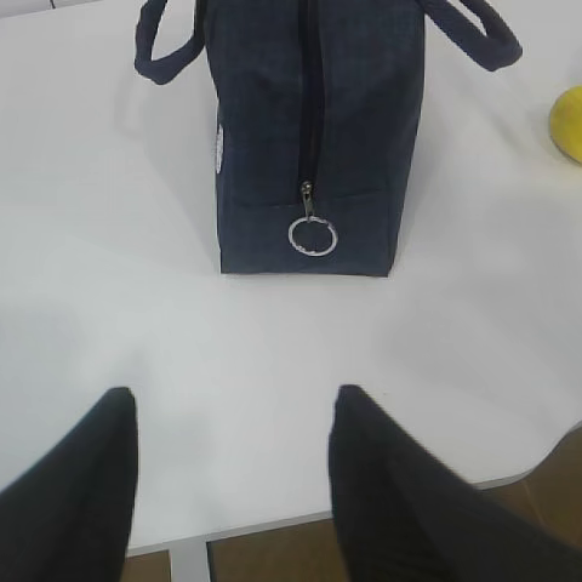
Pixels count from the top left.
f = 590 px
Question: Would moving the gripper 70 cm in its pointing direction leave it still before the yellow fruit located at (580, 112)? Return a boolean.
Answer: false

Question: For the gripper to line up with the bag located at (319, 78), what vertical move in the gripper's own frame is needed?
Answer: up by 5.6 cm

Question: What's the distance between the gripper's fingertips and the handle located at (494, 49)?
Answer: 28.7 cm

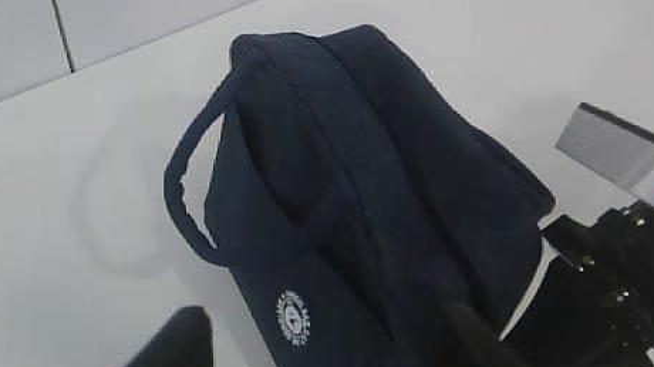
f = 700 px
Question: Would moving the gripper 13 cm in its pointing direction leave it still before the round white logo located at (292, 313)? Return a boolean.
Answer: true

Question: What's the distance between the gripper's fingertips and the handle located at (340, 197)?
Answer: 22.4 cm

